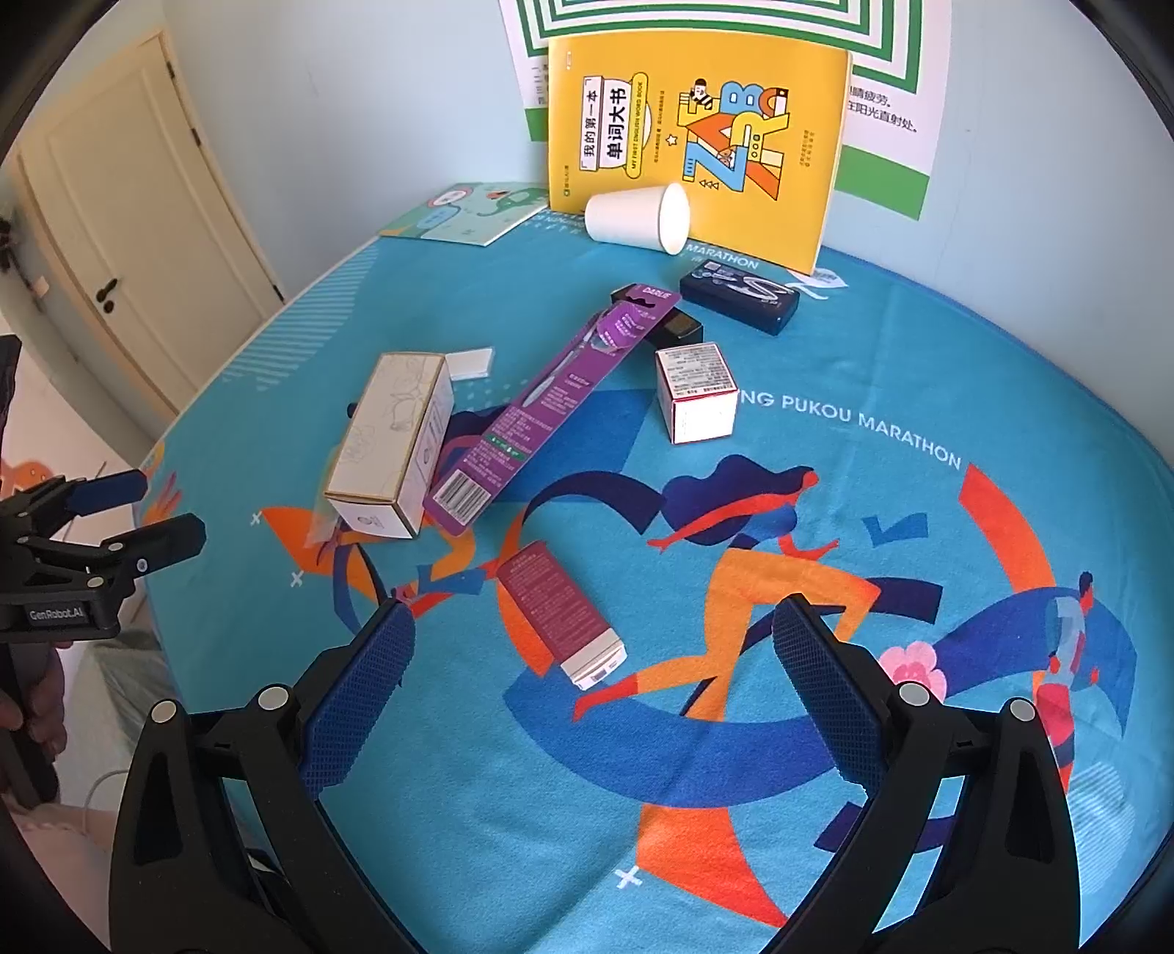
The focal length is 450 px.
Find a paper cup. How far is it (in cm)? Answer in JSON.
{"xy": [637, 216], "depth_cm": 36.5}
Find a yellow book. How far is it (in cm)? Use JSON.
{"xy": [735, 117], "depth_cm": 30.3}
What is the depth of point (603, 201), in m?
0.380
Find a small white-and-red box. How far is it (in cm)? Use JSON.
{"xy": [695, 382], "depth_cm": 24.7}
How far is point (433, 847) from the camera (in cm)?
16.1
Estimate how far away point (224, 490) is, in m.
0.313
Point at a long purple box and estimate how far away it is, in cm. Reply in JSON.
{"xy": [483, 472], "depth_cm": 26.6}
